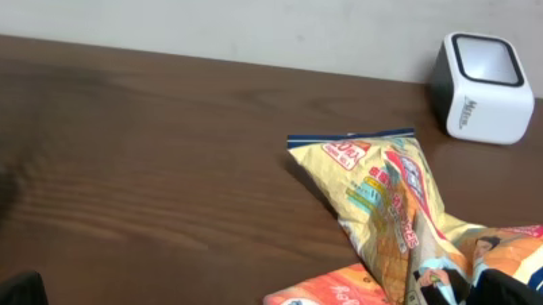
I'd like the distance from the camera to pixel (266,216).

about 35.5 centimetres

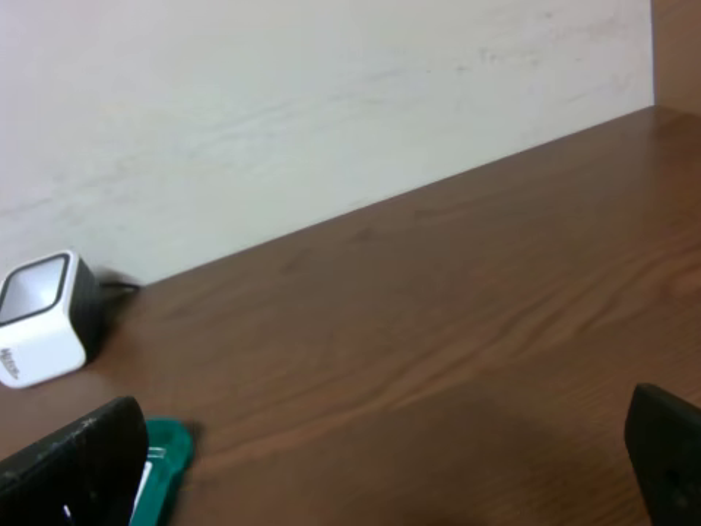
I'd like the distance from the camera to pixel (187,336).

about 48.5 centimetres

